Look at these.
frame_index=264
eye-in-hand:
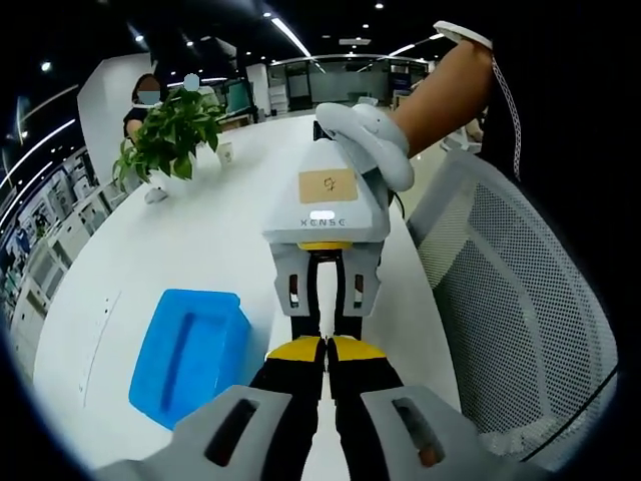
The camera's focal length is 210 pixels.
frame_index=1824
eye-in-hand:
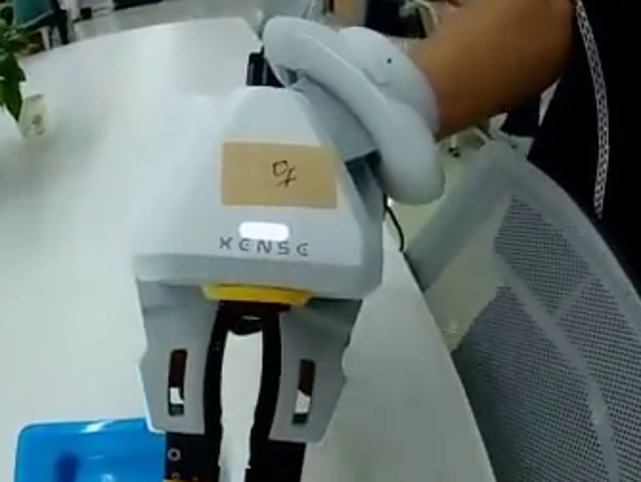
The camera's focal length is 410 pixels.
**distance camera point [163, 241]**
7.9 cm

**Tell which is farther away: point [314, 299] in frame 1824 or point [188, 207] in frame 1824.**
Point [314, 299] in frame 1824

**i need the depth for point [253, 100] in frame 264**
142.9 cm

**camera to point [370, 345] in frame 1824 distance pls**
34.5 cm

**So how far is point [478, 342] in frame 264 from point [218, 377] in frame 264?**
29.6 cm

